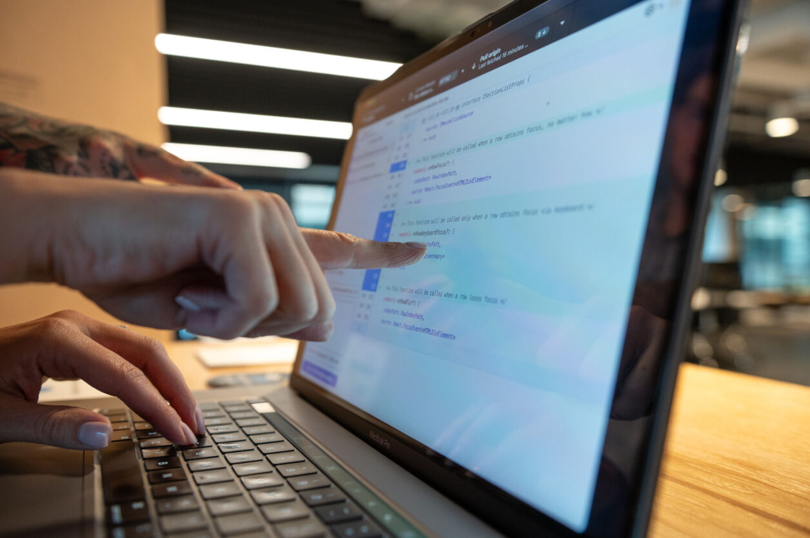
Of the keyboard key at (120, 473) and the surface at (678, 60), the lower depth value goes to the surface at (678, 60).
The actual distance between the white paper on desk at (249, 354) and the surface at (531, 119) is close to 0.713 m.
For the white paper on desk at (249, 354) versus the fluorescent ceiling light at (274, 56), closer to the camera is the white paper on desk.
